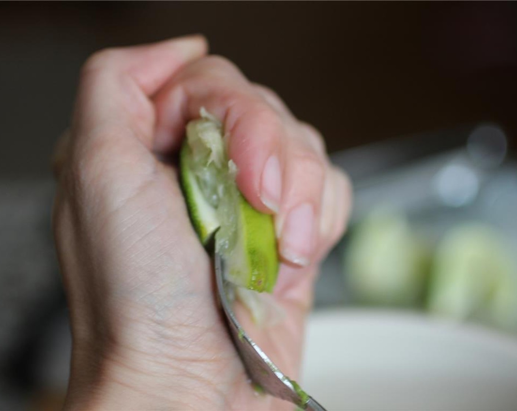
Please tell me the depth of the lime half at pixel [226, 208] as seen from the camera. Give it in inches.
Approximately 10.8 in.
